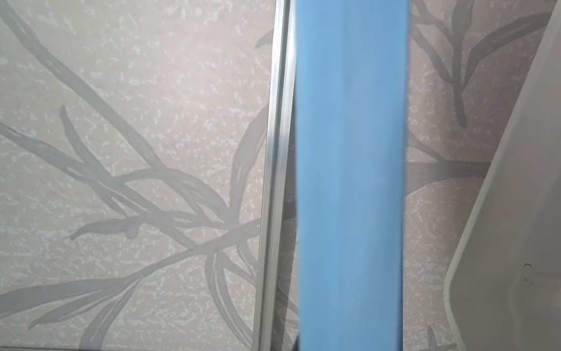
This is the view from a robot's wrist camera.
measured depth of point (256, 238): 50.2 centimetres
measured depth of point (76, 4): 42.0 centimetres
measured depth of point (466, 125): 40.1 centimetres
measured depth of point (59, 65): 44.8 centimetres
